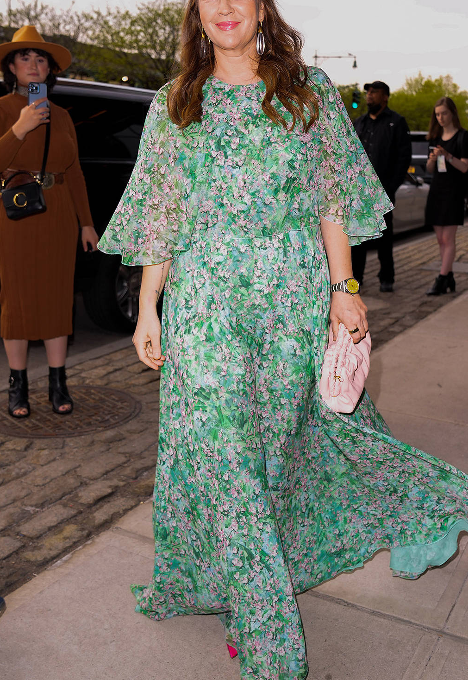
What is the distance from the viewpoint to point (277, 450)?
8.34 ft

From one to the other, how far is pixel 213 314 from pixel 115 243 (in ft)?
1.48

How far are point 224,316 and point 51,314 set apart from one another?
108 inches

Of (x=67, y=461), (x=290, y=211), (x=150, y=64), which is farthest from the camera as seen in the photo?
(x=150, y=64)

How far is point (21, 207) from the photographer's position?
4.59 meters

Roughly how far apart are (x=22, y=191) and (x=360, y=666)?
3225 millimetres

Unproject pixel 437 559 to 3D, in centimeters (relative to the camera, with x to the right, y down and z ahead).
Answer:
(73, 79, 280)

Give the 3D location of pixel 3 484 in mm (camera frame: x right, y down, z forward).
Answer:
(-1189, 745, 4058)

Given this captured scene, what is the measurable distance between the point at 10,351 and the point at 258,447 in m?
2.93

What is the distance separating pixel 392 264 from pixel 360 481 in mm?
6525

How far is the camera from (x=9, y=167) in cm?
466

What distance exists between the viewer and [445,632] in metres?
2.83

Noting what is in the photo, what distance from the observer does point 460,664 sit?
265 cm

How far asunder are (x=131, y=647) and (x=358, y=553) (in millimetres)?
877

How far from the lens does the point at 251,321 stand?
2.44 m

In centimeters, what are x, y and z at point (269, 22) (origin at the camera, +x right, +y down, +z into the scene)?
(11, -101, 246)

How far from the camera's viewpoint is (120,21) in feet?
136

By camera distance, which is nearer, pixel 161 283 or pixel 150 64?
pixel 161 283

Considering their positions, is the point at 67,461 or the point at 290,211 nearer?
the point at 290,211

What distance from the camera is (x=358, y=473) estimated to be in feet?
8.84

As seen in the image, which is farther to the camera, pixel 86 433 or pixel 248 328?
pixel 86 433

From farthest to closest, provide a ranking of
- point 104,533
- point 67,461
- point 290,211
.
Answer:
point 67,461 → point 104,533 → point 290,211

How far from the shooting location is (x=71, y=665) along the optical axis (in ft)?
8.72
